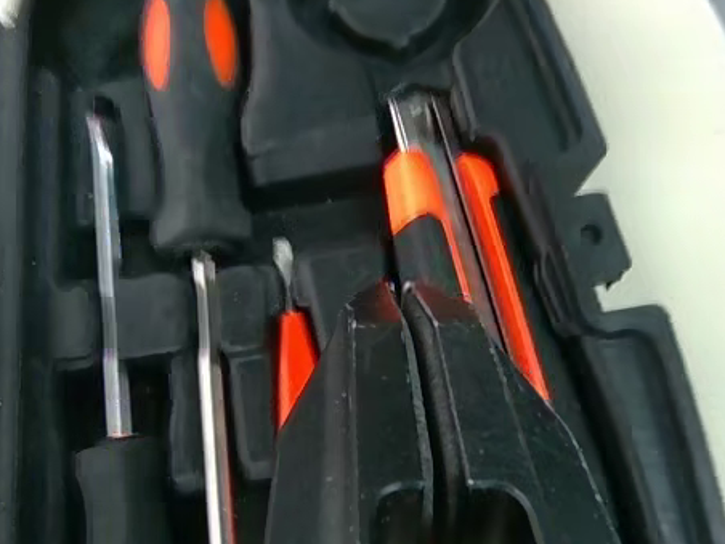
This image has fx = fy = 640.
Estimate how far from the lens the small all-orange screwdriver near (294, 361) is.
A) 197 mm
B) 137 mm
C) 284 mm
B
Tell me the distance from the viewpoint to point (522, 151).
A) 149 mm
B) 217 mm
A
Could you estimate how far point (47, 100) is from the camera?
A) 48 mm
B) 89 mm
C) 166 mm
C
